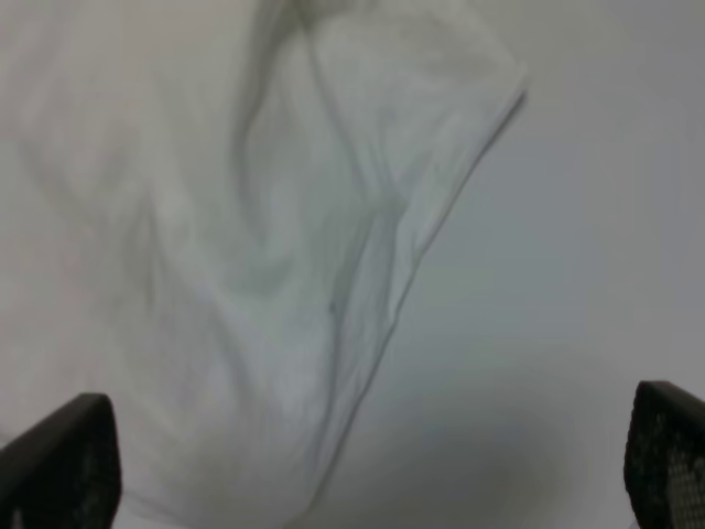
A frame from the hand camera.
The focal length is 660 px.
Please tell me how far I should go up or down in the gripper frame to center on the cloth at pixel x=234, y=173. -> 21 mm up
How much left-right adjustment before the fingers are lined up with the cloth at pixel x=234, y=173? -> 41 mm to the left
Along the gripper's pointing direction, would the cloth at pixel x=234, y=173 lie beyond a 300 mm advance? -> no
